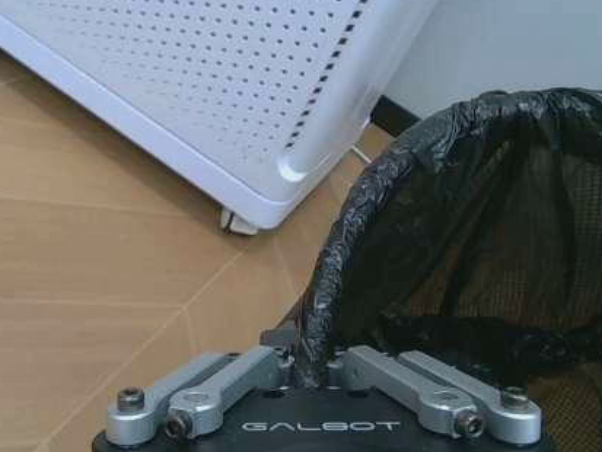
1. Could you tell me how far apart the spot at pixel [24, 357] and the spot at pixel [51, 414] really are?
0.060 m
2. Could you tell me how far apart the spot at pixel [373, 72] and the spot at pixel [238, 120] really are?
0.150 m
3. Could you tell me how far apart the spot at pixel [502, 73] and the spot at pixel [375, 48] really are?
0.522 m
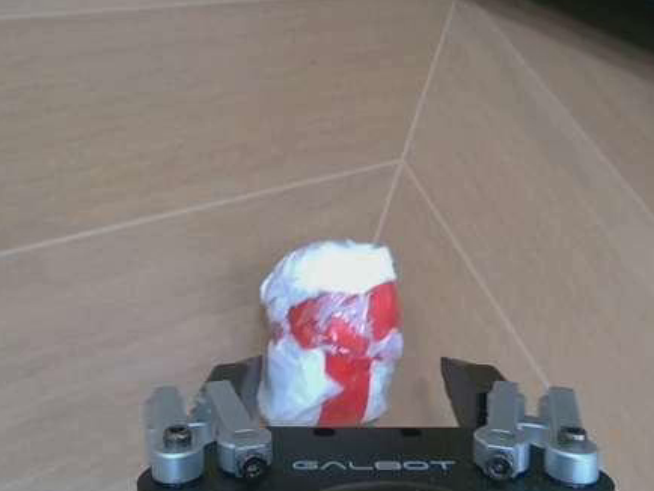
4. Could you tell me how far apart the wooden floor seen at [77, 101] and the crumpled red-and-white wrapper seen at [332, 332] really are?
0.177 m
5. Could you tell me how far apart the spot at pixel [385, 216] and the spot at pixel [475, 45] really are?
0.172 m
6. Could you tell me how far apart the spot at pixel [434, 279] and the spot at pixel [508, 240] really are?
0.055 m
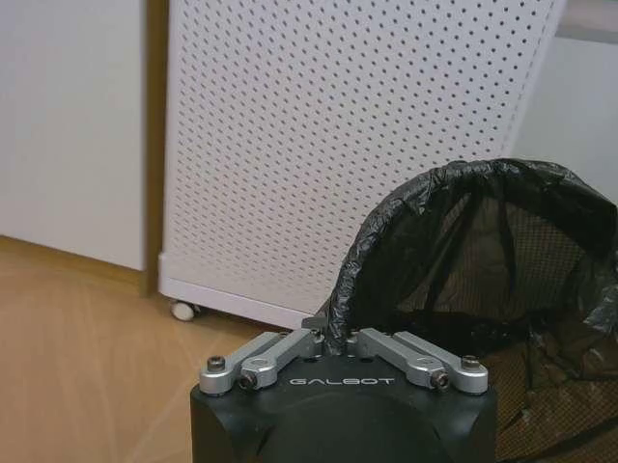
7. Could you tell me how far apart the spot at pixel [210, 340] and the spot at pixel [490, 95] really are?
0.635 m
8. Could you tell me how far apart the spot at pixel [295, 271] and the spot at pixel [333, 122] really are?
0.260 m
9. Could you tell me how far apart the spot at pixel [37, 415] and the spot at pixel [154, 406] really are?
0.154 m
